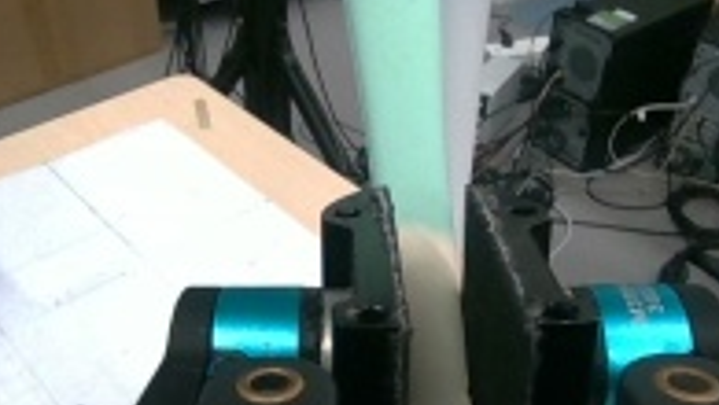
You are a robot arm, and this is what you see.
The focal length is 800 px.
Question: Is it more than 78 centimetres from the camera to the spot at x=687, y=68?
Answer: yes

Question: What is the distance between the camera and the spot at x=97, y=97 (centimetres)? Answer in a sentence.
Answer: The z-distance from the camera to the spot at x=97, y=97 is 220.1 centimetres.

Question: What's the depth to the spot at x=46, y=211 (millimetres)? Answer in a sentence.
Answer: Relative to the camera, the spot at x=46, y=211 sits at a depth of 730 millimetres.

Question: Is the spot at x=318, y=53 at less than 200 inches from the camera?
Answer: yes

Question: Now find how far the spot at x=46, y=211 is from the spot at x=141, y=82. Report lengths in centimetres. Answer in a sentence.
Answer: Measured in 3D, the distance from the spot at x=141, y=82 to the spot at x=46, y=211 is 161.1 centimetres.

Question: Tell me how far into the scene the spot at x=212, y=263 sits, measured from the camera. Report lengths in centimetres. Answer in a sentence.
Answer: From where the picture was taken, the spot at x=212, y=263 is about 67.8 centimetres away.

